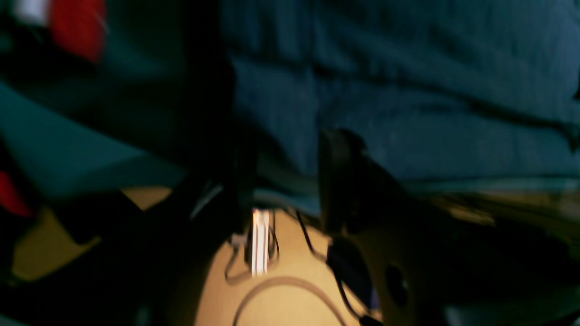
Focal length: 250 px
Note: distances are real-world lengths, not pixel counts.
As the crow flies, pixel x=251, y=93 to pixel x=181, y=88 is 1.5 inches.
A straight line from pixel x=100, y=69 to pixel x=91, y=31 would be 0.7 inches long.
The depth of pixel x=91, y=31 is 4.1 inches.
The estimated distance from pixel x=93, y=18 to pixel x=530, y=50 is 14.3 inches.
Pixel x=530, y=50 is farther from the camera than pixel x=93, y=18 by 5.7 inches.
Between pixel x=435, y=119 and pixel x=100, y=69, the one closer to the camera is pixel x=100, y=69.
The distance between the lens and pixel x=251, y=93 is 5.5 inches.
